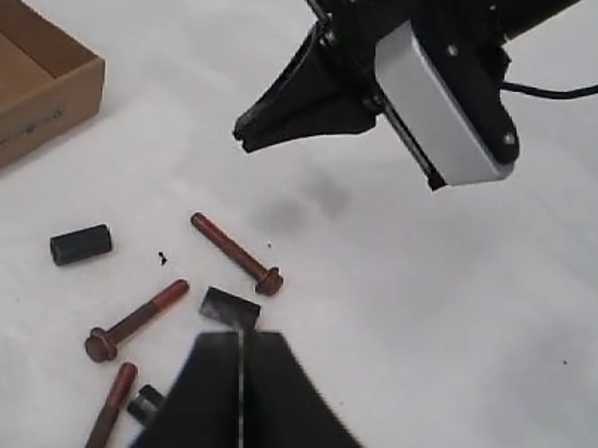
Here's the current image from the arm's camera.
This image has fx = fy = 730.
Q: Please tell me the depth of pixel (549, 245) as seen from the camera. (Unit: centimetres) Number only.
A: 55.7
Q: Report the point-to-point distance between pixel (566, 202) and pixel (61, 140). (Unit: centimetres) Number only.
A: 38.3
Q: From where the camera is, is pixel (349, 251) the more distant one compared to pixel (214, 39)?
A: nope
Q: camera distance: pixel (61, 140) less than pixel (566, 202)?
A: yep
